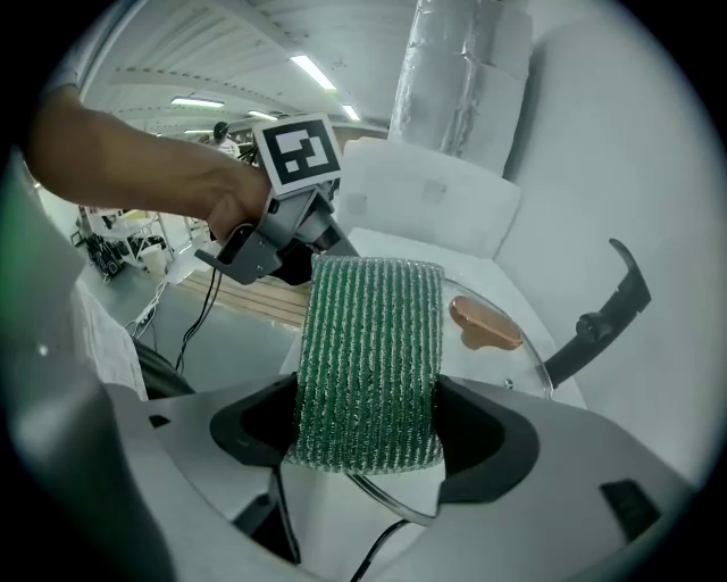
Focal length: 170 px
depth of the spot at (335,283)	0.09 meters
shallower of the spot at (327,306) and the spot at (442,400)	the spot at (442,400)
distance between the spot at (327,306) and the spot at (408,146)	0.46 meters
the spot at (289,171) observed depth	0.11 meters
the spot at (412,276) range from camera	0.10 meters
the spot at (282,176)–the spot at (412,276) distance	0.12 meters
